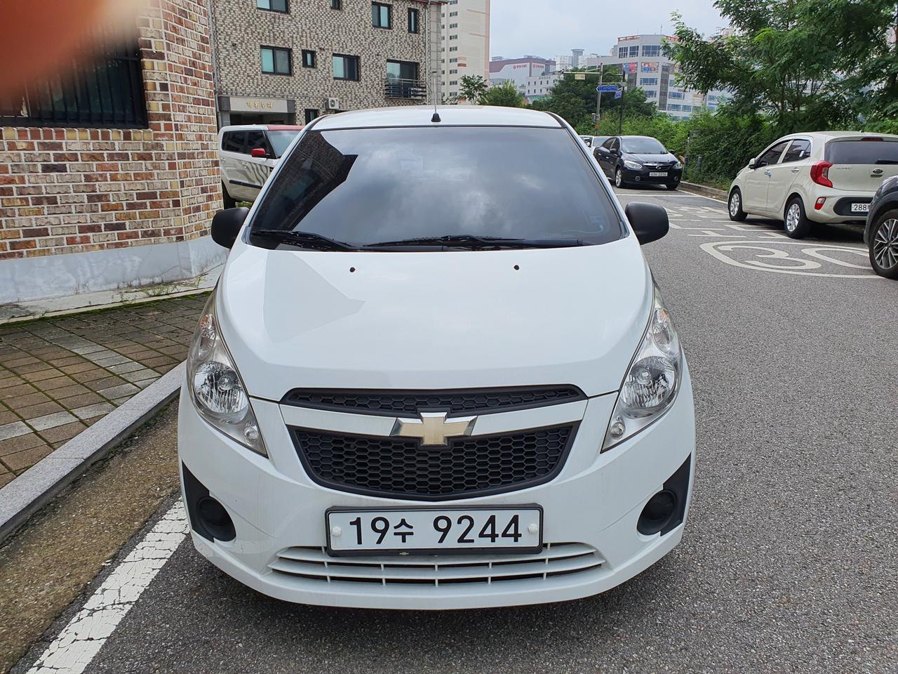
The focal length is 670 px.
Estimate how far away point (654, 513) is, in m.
1.794
